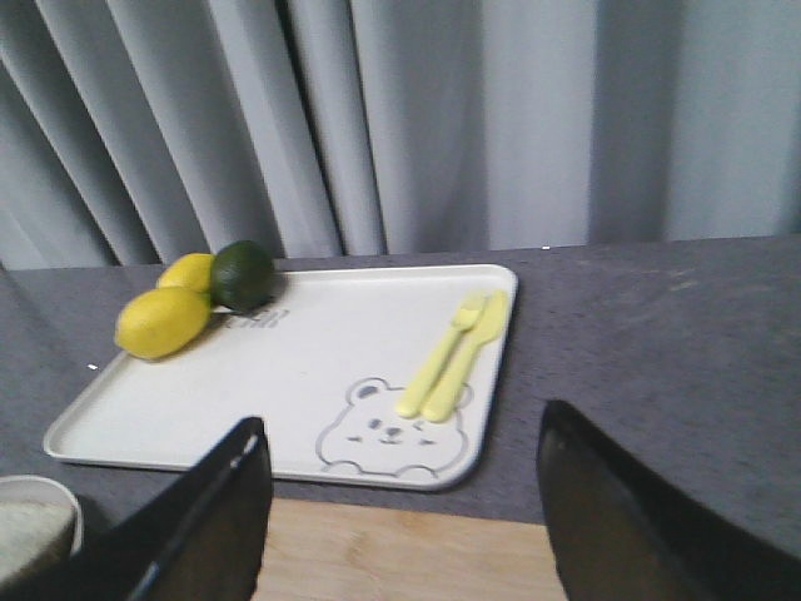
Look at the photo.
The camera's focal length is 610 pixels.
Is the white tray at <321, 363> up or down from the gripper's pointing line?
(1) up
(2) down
(2)
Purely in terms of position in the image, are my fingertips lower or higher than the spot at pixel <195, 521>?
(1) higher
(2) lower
(1)
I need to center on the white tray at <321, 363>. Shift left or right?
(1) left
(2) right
(1)
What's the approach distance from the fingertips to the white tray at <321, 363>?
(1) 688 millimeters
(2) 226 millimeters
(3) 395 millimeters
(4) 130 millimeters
(3)
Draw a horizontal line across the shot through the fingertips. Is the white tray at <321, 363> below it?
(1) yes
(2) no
(2)
